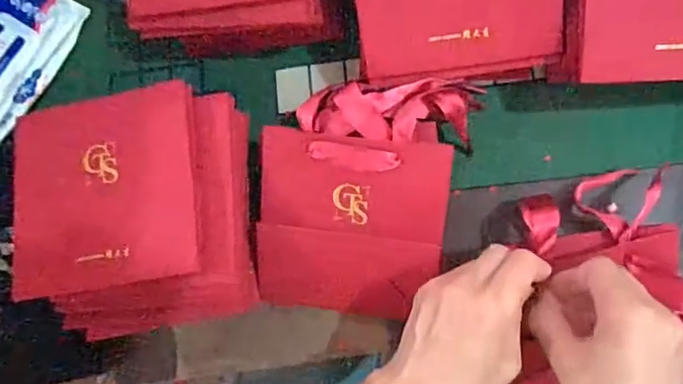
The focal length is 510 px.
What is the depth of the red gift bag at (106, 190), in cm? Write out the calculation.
Endpoints: (106, 97), (106, 289)
True span: about 13.7 cm
Span in the image = 289 - 97 = 192 px
Distance = focal length * true span / span in the image = 510 * 13.7 / 192 = 36.4 cm
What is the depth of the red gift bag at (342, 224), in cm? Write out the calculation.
Endpoints: (256, 226), (445, 225)
True span: about 14.1 cm
Span in the image = sqrt((445 - 256)^2 + (226 - 225)^2) = 189 px
Distance = focal length * true span / span in the image = 510 * 14.1 / 189 = 38.0 cm
